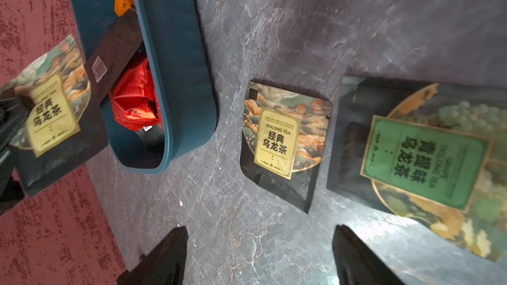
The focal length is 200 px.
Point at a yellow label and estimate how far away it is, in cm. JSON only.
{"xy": [48, 117], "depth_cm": 14.7}
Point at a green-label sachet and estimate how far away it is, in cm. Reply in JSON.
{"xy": [433, 160], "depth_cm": 10.9}
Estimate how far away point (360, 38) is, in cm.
12.4
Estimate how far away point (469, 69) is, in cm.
9.8
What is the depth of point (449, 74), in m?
0.103
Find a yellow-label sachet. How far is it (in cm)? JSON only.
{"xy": [284, 141], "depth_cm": 16.8}
